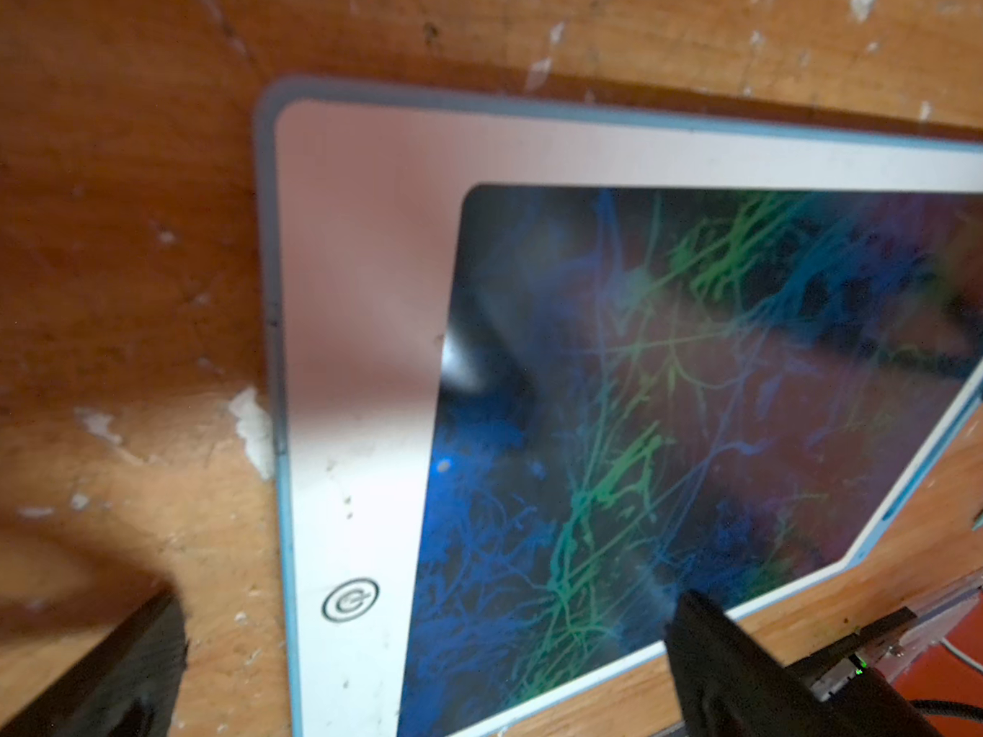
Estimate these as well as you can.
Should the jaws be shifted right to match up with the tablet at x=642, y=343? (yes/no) yes
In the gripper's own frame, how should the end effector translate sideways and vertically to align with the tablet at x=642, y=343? Move the gripper 0.05 metres right and 0.04 metres up.
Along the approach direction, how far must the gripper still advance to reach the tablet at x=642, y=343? 0.03 metres along the approach axis.
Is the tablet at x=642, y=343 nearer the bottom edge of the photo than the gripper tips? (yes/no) No.
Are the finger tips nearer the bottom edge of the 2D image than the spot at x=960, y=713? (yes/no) No.
